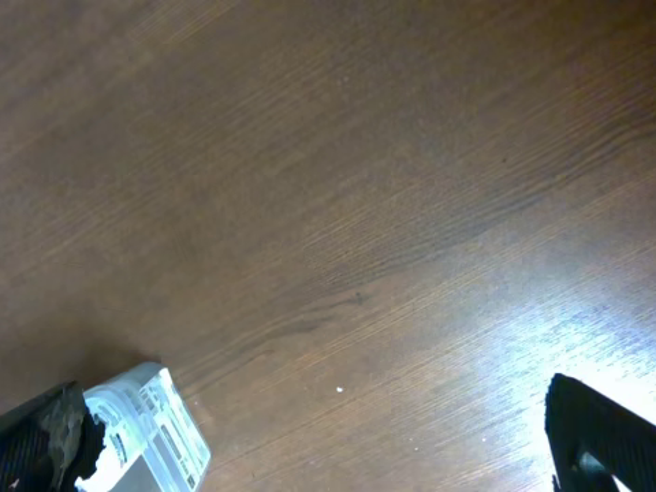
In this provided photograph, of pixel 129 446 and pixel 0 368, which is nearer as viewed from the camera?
pixel 129 446

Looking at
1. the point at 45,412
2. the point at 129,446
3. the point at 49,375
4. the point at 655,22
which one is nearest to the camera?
the point at 45,412

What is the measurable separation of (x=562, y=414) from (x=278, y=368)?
1.088 ft

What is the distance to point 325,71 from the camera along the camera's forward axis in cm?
38.1

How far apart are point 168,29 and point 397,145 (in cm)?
22.5

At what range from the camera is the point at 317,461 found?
402 millimetres

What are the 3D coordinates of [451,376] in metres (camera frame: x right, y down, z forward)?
(0.107, 0.114, 0.395)

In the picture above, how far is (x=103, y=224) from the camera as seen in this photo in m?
0.39

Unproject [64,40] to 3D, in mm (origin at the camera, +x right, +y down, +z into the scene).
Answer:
(-238, -186, 383)

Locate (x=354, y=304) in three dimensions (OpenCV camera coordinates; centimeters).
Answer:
(2.3, 5.1, 39.2)

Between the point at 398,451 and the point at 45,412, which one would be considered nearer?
the point at 45,412

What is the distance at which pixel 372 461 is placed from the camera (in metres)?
0.40

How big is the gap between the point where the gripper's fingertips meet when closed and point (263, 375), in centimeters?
31.8

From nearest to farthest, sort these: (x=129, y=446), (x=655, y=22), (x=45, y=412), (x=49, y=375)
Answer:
(x=45, y=412), (x=129, y=446), (x=655, y=22), (x=49, y=375)

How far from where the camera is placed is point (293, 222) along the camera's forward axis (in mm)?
388

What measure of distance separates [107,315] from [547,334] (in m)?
0.39

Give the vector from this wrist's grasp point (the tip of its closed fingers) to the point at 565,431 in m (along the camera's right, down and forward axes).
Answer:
(0.051, 0.000, -0.009)

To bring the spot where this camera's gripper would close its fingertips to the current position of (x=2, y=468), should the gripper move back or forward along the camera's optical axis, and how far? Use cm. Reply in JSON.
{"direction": "back", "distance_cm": 3.3}

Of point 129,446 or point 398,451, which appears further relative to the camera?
point 398,451

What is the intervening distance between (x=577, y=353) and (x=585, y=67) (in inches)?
9.43

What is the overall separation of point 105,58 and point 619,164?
452 mm

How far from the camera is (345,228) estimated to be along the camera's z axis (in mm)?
388

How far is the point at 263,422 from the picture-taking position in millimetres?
400

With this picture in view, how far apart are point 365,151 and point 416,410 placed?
232 mm

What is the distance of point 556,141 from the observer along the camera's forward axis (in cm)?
38.1

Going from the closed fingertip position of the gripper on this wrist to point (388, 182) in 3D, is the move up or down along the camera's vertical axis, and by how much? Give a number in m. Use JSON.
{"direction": "up", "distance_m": 0.089}

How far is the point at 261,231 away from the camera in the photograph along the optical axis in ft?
1.28
